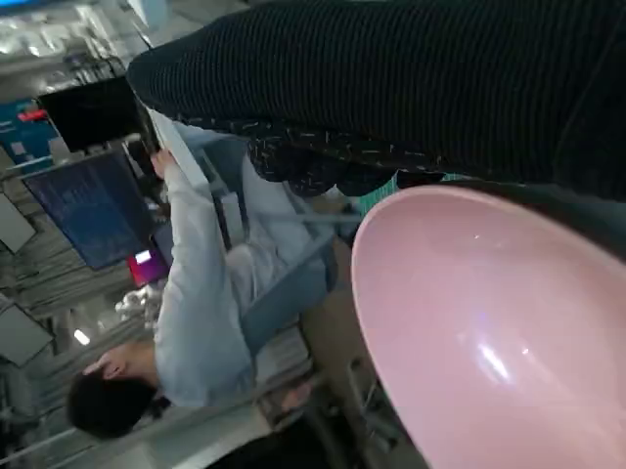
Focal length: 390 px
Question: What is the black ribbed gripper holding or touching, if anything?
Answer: It appears to be touching or very close to the rim of a shiny pink bowl, though a firm grip isn't clear.

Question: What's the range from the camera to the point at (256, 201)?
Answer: About 121.5 cm

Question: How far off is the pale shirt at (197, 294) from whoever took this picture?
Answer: About 95.7 cm

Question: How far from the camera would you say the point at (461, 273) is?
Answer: About 19.5 cm

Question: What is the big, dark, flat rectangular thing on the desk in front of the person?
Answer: A computer monitor.

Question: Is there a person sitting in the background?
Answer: Yes, someone with dark hair is sitting in a chair in the background.

